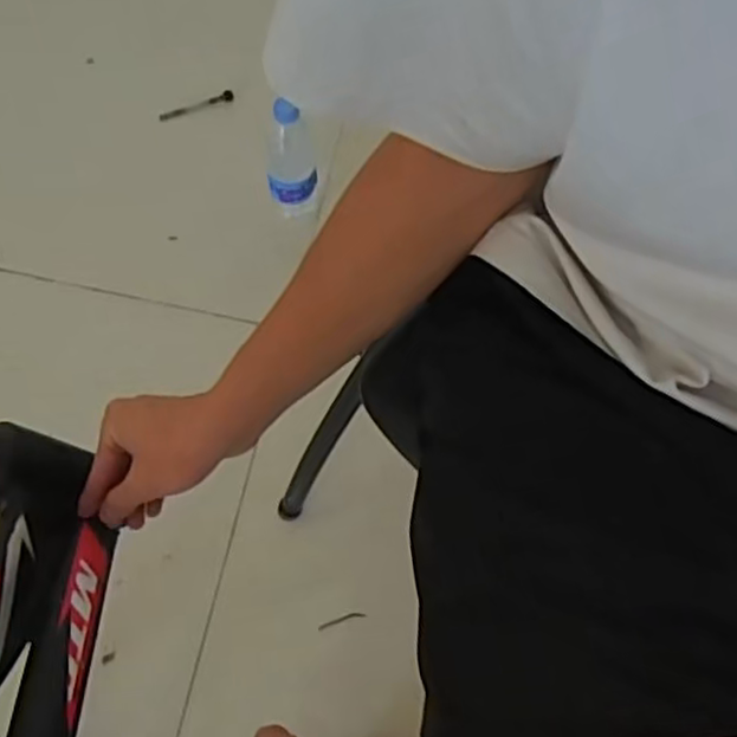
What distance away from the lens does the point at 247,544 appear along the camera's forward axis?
3.091 feet

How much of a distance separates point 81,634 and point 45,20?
3.273 ft

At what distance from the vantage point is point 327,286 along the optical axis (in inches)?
17.64

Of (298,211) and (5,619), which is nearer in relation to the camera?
(5,619)

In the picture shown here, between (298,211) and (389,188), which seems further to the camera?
(298,211)

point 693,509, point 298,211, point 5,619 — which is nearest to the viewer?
point 693,509

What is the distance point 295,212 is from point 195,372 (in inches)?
10.40

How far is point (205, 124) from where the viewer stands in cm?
117.7

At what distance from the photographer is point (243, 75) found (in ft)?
3.856

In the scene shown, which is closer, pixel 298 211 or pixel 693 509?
pixel 693 509

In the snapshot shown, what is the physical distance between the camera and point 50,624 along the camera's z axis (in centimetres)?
50.9

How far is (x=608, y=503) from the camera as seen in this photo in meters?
0.391

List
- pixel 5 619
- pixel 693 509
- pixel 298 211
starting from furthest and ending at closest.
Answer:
pixel 298 211 > pixel 5 619 > pixel 693 509

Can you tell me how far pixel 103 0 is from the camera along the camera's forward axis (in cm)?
121.8

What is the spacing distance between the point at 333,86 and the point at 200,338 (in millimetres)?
732

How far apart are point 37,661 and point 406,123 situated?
399 millimetres

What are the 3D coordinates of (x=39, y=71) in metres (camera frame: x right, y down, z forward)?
(-0.479, -0.431, 1.137)

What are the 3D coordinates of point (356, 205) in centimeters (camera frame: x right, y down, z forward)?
(-0.7, -8.7, 42.7)

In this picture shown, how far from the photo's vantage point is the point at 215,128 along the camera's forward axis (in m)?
1.182

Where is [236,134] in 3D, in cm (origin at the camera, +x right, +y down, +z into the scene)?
(-20.0, -34.9, 118.8)

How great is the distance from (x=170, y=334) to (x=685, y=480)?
76.5 cm

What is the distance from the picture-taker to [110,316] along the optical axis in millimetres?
1017

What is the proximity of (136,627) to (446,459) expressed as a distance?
0.629m
